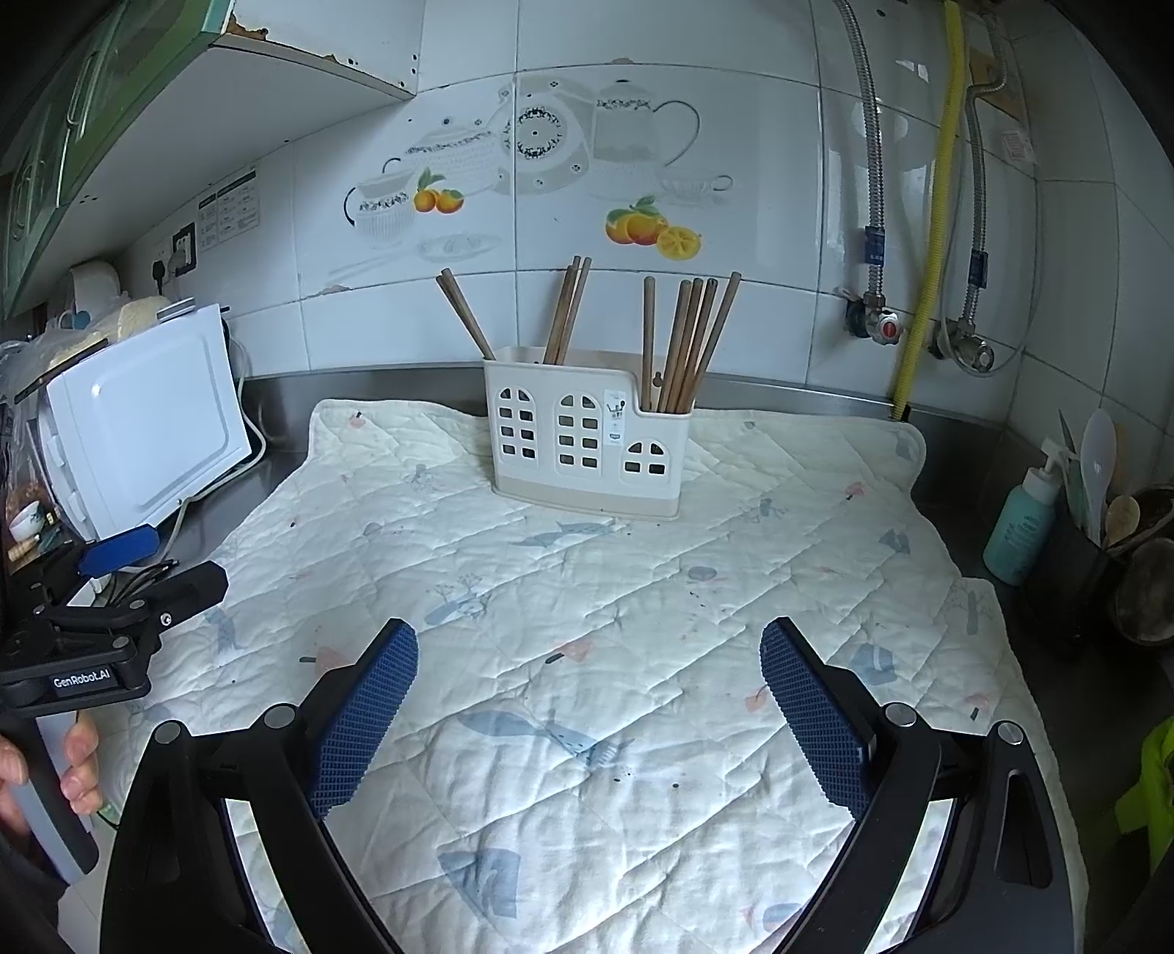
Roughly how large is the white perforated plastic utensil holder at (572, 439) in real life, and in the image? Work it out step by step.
Real span ≈ 18.6 cm
Edges: (491, 427), (687, 437)
Span in pixels = sqrt((687 - 491)^2 + (437 - 427)^2) = 196 px
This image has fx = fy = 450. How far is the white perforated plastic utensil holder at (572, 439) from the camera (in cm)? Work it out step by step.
Depth = focal length * real span / span in pixels = 450 * 18.6 / 196 = 42.7 cm
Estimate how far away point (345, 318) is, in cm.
50.4
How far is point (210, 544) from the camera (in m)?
0.406
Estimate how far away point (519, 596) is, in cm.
33.5
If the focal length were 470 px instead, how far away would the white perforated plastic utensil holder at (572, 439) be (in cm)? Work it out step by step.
Depth = focal length * real span / span in pixels = 470 * 18.6 / 196 = 44.6 cm
